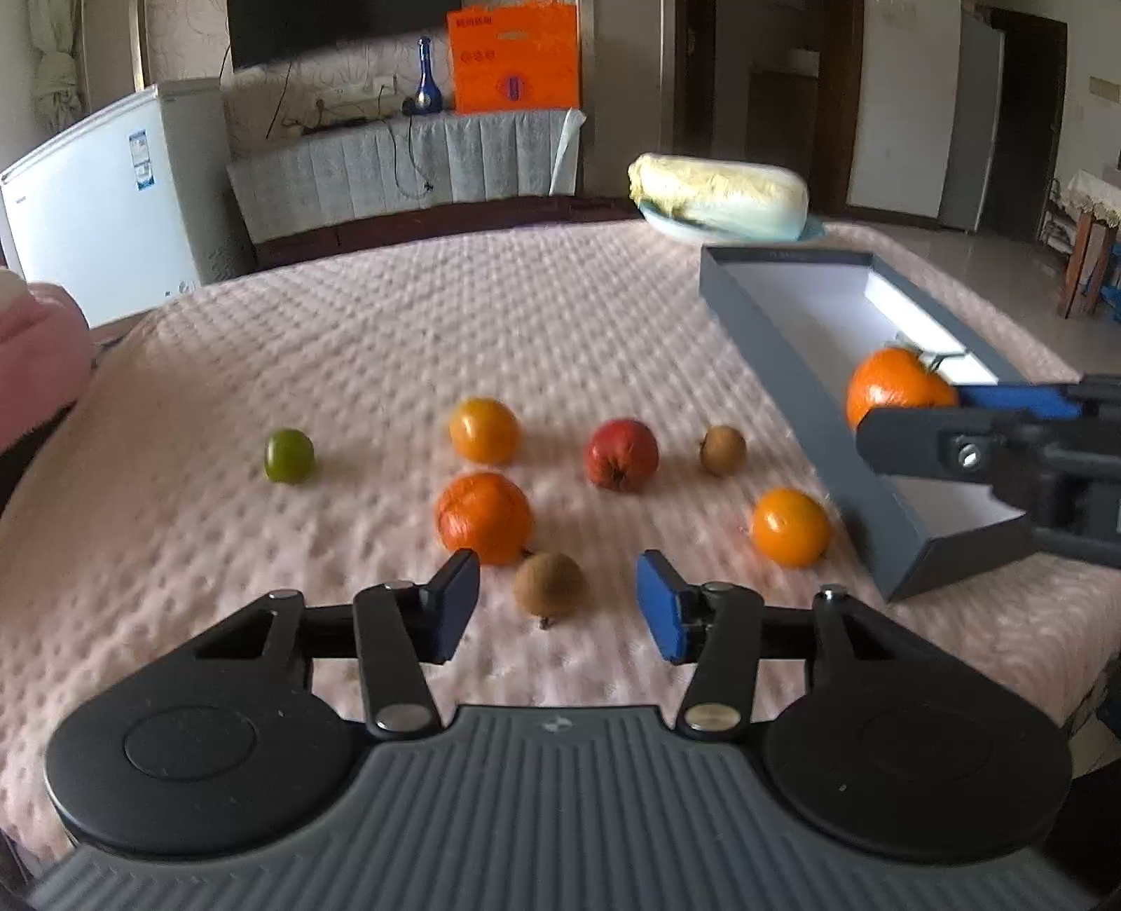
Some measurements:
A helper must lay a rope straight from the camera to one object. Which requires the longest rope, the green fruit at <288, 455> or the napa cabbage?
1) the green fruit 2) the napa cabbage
2) the napa cabbage
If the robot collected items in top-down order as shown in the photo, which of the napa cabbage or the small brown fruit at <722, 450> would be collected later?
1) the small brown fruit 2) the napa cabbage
1) the small brown fruit
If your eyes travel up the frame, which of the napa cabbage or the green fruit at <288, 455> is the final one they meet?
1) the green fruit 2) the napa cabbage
2) the napa cabbage
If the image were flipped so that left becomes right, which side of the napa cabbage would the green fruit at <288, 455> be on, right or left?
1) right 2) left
1) right
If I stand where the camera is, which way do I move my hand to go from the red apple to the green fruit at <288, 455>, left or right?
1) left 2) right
1) left
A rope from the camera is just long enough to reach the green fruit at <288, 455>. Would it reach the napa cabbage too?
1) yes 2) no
2) no
